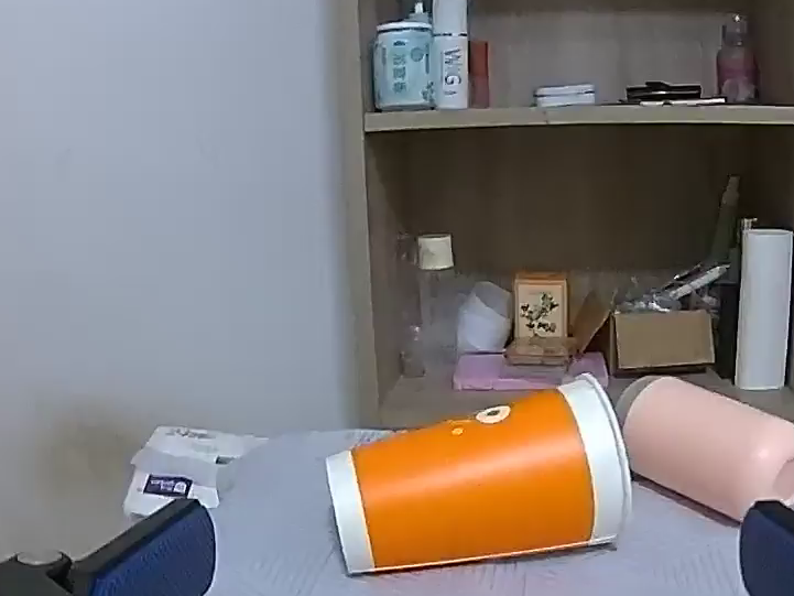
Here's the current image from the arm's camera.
When the pink cup at (724, 453) and the orange paper cup at (522, 478) are slid together sideways, which edge of the orange paper cup at (522, 478) makes contact, left or right?
right
Sweeping your eyes across this photo in one direction, from which side, left or right, should you start so that the pink cup at (724, 453) is seen before the orange paper cup at (522, 478)?
right
